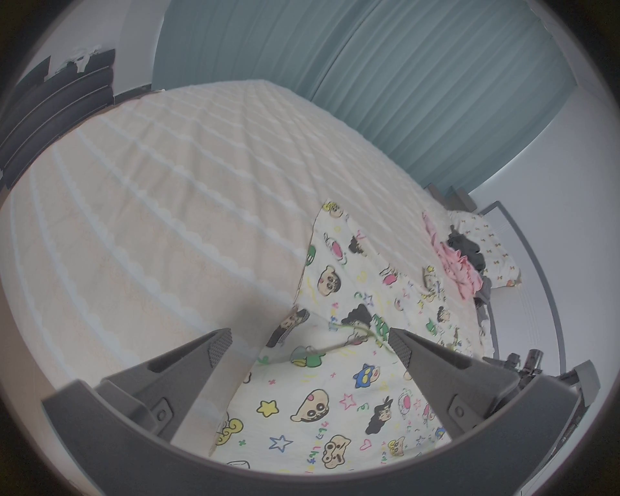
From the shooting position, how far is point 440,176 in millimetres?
1278

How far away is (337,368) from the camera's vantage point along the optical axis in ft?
0.603

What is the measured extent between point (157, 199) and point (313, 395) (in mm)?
327

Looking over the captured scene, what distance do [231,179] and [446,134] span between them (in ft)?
5.233

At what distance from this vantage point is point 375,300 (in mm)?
278

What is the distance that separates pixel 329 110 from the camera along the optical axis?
1.030m

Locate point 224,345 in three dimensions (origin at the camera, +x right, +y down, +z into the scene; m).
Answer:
(-0.052, 0.060, 0.087)

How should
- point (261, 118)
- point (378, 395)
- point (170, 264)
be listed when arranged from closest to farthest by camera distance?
1. point (170, 264)
2. point (378, 395)
3. point (261, 118)

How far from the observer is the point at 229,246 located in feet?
0.683

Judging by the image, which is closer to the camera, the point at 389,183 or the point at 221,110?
the point at 221,110

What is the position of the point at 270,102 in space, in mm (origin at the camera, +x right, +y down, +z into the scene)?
(-160, -606, 554)

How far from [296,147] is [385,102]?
1.075m

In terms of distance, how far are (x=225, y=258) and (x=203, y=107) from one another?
0.487m

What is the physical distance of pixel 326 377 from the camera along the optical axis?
17.3 cm

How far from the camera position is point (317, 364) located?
17.4 cm

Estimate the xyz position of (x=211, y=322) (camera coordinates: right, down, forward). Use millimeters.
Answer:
(-105, 80, 156)

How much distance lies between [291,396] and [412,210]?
758mm

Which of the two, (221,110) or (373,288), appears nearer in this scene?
(373,288)

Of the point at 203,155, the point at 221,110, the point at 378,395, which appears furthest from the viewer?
the point at 221,110

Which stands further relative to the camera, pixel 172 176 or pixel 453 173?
pixel 453 173

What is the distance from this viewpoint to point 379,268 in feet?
1.048

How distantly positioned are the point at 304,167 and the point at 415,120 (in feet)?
4.069

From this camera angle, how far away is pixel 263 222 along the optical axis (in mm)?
252
